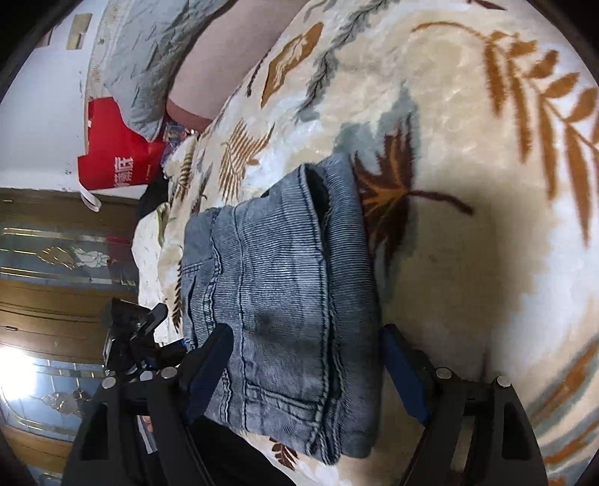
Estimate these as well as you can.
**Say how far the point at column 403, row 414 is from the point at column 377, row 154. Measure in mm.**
148 millimeters.

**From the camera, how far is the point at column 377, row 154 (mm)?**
123 millimeters.

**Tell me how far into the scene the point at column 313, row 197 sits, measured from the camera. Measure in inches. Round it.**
5 inches.

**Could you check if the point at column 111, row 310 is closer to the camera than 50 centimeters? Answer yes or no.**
Yes.

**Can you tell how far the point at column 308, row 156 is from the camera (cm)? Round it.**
16 centimeters.

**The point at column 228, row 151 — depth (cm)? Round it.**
33 centimeters.

